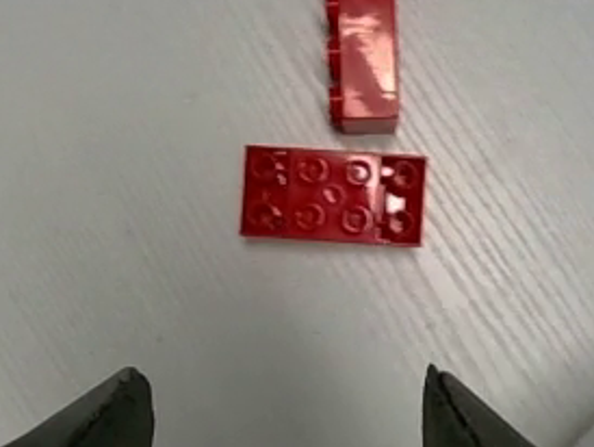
Tell me how far into the scene pixel (235,430) sits, measured from the camera. -> Roughly 311 millimetres
Which is the far one, pixel (460,181) or pixel (92,443)? -> Pixel (460,181)
Estimate the camera's range to pixel (170,92). -> Roughly 321 millimetres
What's the camera depth reading for pixel (530,129)? -> Roughly 310 millimetres
how far apart pixel (235,430) and pixel (92,443) -> Roughly 206 millimetres
Find the distance between pixel (406,396) and the camera. -> Roughly 307 millimetres
